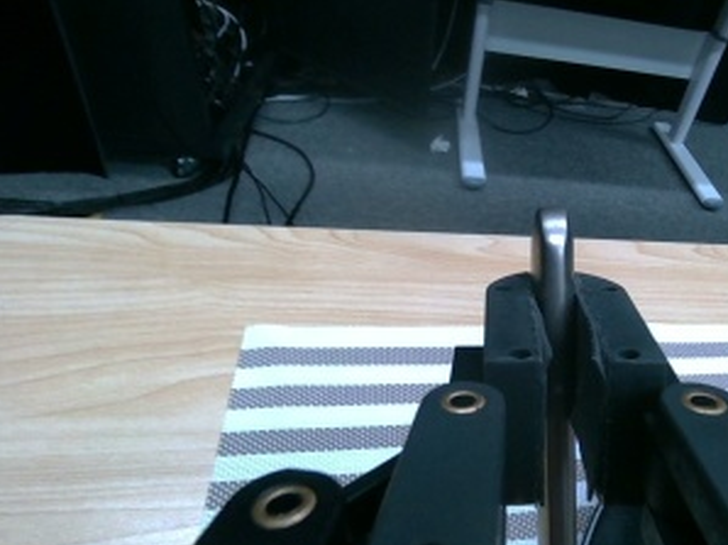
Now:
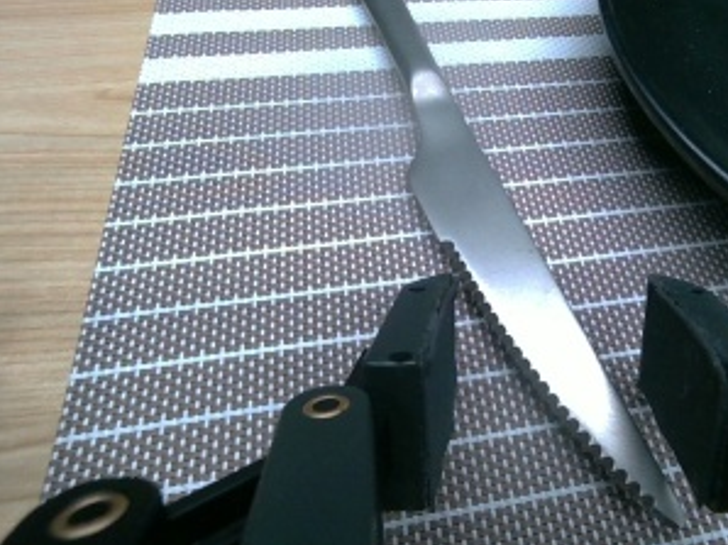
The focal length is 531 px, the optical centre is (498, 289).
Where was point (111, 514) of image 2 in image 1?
on the gripper
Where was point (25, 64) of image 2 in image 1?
out of view
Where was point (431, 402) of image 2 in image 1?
on the gripper
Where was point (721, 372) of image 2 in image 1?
on the gripper
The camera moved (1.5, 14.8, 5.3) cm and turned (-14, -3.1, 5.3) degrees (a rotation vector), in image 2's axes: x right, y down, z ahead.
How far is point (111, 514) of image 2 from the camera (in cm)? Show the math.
In image 1: it moves with the camera, so can't triangulate
Depth ≈ 5.3 cm
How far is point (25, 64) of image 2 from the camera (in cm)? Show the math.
In image 1: out of view, so can't triangulate
Depth ≈ 14.7 cm
